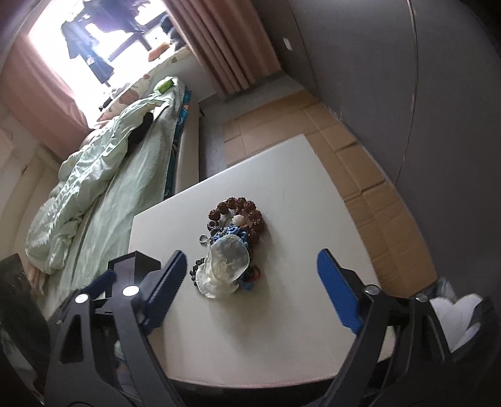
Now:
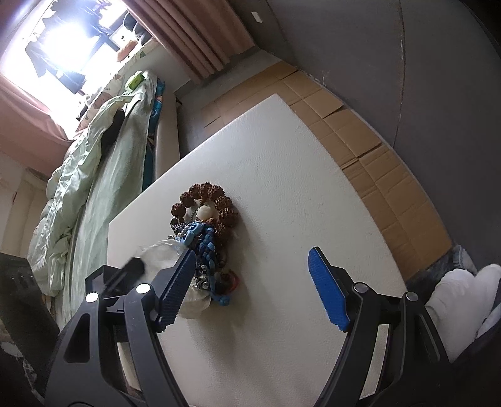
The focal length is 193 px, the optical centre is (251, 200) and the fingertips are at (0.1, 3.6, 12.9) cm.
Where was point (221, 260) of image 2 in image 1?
[250, 256]
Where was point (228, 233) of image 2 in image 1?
[257, 237]
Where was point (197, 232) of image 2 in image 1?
[235, 233]
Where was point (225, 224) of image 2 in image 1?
[256, 230]
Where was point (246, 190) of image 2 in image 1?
[272, 207]
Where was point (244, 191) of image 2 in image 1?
[271, 208]
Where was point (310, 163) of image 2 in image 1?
[323, 195]
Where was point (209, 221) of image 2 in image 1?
[244, 227]
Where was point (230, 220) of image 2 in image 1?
[259, 228]
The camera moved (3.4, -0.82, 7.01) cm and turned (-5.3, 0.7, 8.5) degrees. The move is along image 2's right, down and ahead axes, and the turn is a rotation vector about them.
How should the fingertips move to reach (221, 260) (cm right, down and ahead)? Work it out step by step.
In image 1: (250, 256)
Lens distortion: small
Corrected for the turn = (250, 256) rotated by (5.3, -0.7, -8.5) degrees = (254, 237)
Disparity in x = 254 - 221 = 33 px
Pixels from centre = 254 - 251 = 3 px
Depth = (focal length * move right - pixels from centre * move ahead) / disparity = (193 * 3.4 - 3 * 7.01) / 33 = (656.2 - 21.03) / 33 = 635.17 / 33 = 19.2 cm
Right of the camera ≈ -3.1 cm
Down from the camera ≈ 6.2 cm
Offset = (right, down, depth) - fingertips = (-3.1, 6.2, 19.2) - (0.1, 3.6, 12.9) = (-3.2, 2.6, 6.3) cm
Is that point where the fingertips would close? no
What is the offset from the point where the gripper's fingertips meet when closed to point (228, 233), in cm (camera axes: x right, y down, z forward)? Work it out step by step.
In image 1: (257, 237)
Lens distortion: small
Corrected for the turn = (257, 237) rotated by (5.3, -0.7, -8.5) degrees = (259, 218)
Disparity in x = 259 - 228 = 31 px
Pixels from centre = 259 - 251 = 8 px
Depth = (focal length * move right - pixels from centre * move ahead) / disparity = (193 * 3.4 - 8 * 7.01) / 31 = (656.2 - 56.08) / 31 = 600.12 / 31 = 19.4 cm
Right of the camera = (x - centre x) * depth / focal length = (228 - 251) * 19.4 / 193 = -2.3 cm
Down from the camera = (y - centre y) * depth / focal length = (233 - 200) * 19.4 / 193 = 3.3 cm
Offset = (right, down, depth) - fingertips = (-2.3, 3.3, 19.4) - (0.1, 3.6, 12.9) = (-2.4, -0.3, 6.5) cm
Is that point where the fingertips would close? no
